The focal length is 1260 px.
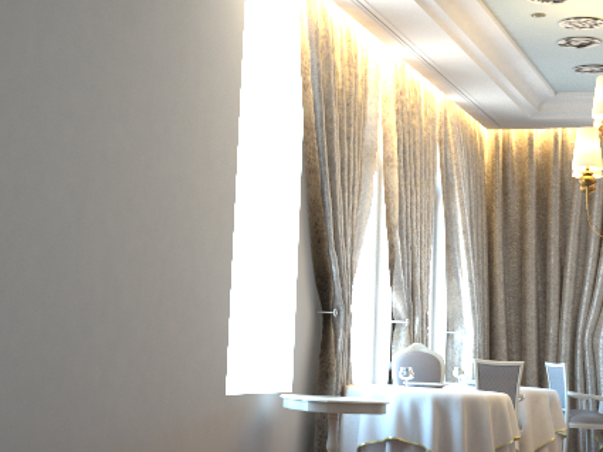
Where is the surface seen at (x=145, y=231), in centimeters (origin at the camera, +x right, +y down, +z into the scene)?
(-99, 4, 792)

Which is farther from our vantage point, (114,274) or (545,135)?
(545,135)

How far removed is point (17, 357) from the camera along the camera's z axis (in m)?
6.56

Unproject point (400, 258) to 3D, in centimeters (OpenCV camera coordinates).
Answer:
(99, 32, 1286)

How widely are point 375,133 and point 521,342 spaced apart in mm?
5075

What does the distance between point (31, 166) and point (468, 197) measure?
9.42 meters

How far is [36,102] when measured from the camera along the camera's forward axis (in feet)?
21.9

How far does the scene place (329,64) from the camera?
10.8 m

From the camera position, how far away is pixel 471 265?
49.4 ft

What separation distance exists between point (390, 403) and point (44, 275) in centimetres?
435

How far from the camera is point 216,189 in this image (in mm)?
8952

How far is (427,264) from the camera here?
13624mm

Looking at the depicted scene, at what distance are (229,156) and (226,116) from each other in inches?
11.5

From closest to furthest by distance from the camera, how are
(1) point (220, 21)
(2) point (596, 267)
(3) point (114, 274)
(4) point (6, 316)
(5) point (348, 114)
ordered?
1. (4) point (6, 316)
2. (3) point (114, 274)
3. (1) point (220, 21)
4. (5) point (348, 114)
5. (2) point (596, 267)

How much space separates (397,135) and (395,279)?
1.47m

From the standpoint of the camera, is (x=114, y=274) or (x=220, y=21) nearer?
(x=114, y=274)

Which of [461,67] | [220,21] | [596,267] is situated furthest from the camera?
[596,267]

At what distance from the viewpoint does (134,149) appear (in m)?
7.76

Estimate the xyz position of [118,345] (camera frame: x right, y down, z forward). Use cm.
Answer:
(-111, 72, 761)

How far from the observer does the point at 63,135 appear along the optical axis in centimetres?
695

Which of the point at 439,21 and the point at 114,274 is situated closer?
the point at 114,274

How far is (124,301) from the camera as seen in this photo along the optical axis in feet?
25.1

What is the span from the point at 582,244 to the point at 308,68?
6.86 meters
